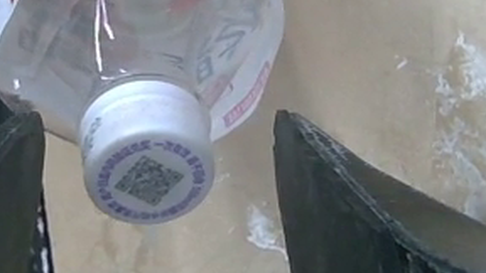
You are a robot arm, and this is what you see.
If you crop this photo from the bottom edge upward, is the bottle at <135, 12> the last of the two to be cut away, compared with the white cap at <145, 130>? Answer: Yes
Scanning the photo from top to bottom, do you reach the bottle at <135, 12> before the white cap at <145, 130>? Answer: Yes
